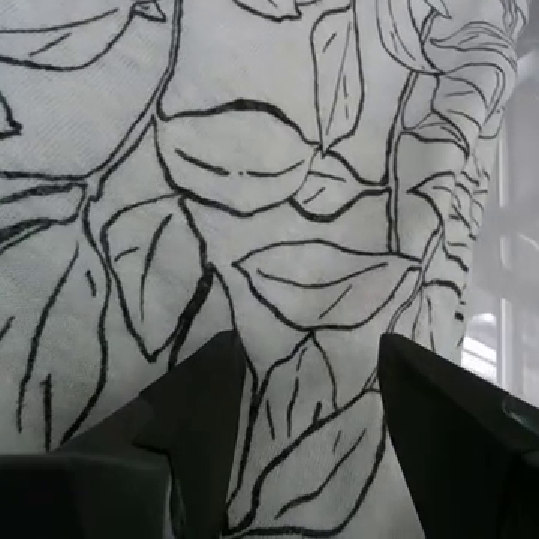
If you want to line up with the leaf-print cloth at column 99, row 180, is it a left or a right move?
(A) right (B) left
B
